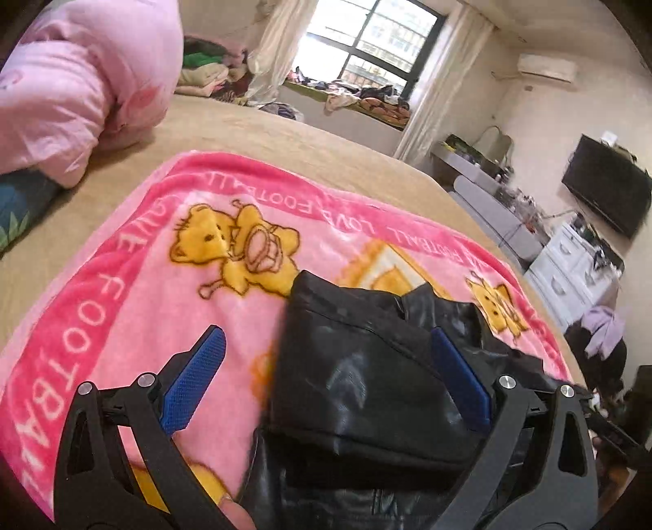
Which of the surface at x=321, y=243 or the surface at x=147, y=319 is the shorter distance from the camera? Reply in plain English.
For the surface at x=321, y=243 versus the surface at x=147, y=319, closer to the camera is the surface at x=147, y=319.

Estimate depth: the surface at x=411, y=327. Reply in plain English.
Looking through the camera, the surface at x=411, y=327 is about 10.6 inches away.

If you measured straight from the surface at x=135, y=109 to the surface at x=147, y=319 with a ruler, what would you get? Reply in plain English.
In the real scene, the surface at x=135, y=109 and the surface at x=147, y=319 are separated by 18.5 inches, point to point.

